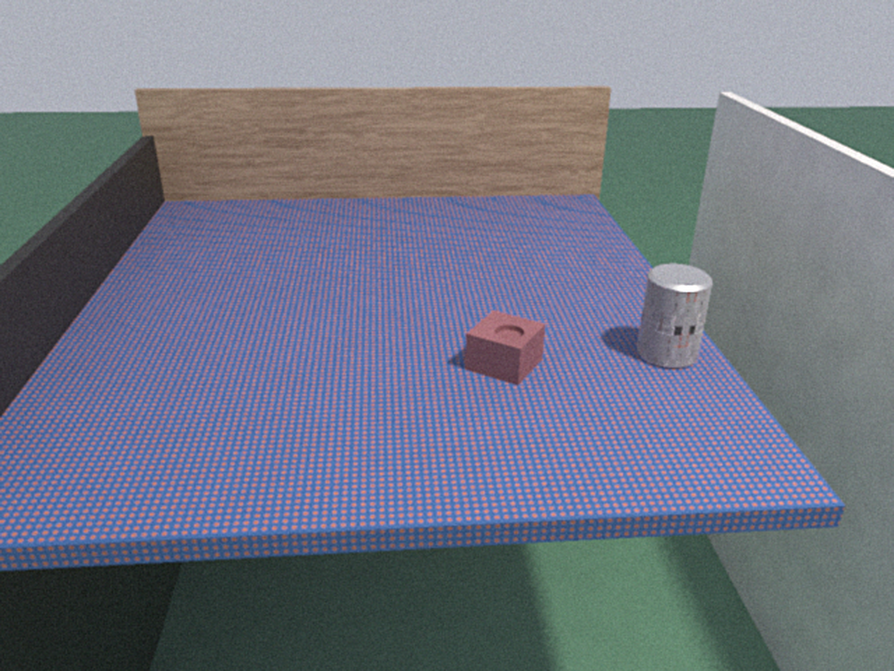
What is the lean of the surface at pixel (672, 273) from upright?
90°.
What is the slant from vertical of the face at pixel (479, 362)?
0°.
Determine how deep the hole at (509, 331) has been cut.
0.7 centimetres.
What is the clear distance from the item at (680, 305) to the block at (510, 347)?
12.0 centimetres.
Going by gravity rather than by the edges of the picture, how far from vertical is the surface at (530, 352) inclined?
0°.
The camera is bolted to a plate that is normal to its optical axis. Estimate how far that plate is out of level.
62°.
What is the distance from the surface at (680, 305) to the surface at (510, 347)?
20.4 centimetres.
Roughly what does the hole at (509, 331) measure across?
3.5 centimetres.
